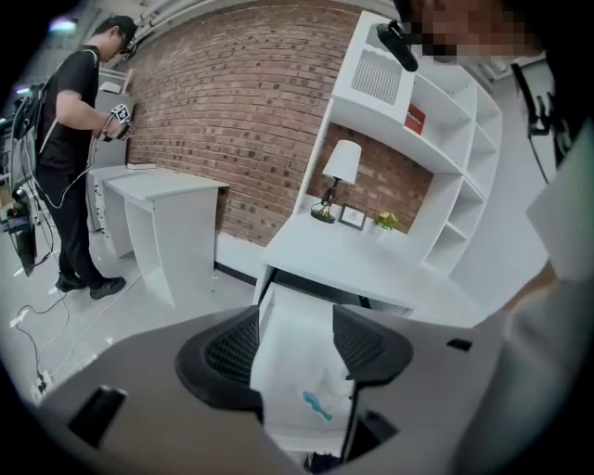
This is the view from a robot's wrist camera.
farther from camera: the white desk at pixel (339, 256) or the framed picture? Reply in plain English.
Of the two, the white desk at pixel (339, 256) and the framed picture, the farther is the framed picture.
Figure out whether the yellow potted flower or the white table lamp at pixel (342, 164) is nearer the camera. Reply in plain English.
Between the yellow potted flower and the white table lamp at pixel (342, 164), the nearer to the camera turns out to be the white table lamp.
